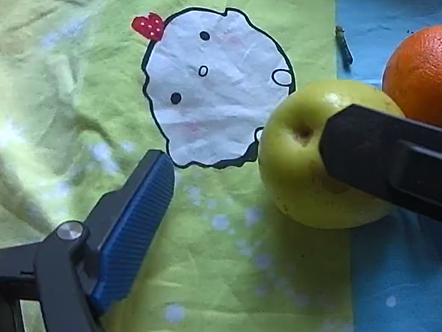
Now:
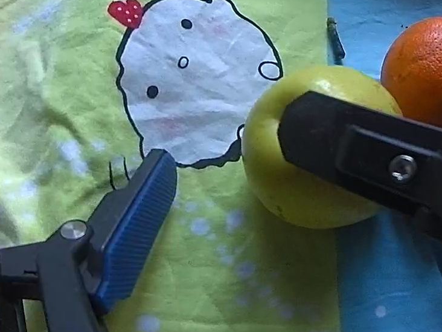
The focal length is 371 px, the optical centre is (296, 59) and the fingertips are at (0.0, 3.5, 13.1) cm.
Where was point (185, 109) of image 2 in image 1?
[205, 114]
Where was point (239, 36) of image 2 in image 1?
[253, 46]
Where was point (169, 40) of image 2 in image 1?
[190, 51]
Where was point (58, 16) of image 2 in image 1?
[85, 31]
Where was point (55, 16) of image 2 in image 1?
[81, 31]
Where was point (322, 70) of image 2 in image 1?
[335, 81]
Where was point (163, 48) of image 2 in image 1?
[184, 58]
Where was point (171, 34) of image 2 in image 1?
[191, 45]
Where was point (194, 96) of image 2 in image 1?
[213, 102]
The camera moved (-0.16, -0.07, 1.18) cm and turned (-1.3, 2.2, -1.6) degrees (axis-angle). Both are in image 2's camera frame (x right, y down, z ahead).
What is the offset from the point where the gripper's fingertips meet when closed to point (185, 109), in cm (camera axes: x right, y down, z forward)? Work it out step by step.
Same point in image 1: (205, 114)
Lens distortion: small
Without the rotation = (205, 114) rotated by (1.3, -2.2, 1.6) degrees = (189, 103)
Parallax in y = 103 - 109 = -6 px, too small to triangulate
Depth ~ 12.6 cm
Right of the camera ~ -3.9 cm
Down from the camera ~ 1.8 cm
Offset = (right, down, depth) - fingertips = (-3.9, 1.8, 12.6) - (0.0, 3.5, 13.1) = (-3.9, -1.7, -0.5) cm
Would the fingertips close on that exact spot? maybe
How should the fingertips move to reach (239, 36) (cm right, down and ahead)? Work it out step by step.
Same point in image 1: (253, 46)
Lens distortion: small
Without the rotation = (253, 46) rotated by (1.3, -2.2, 1.6) degrees = (239, 36)
Parallax in x = 239 - 239 = 0 px, too small to triangulate
Depth ~ 15.6 cm
Right of the camera = (x - centre x) * depth / focal length = (239 - 296) * 15.6 / 371 = -2.4 cm
Down from the camera = (y - centre y) * depth / focal length = (36 - 59) * 15.6 / 371 = -1.0 cm
Offset = (right, down, depth) - fingertips = (-2.4, -1.0, 15.6) - (0.0, 3.5, 13.1) = (-2.4, -4.5, 2.5) cm
Would the fingertips close on that exact spot? no
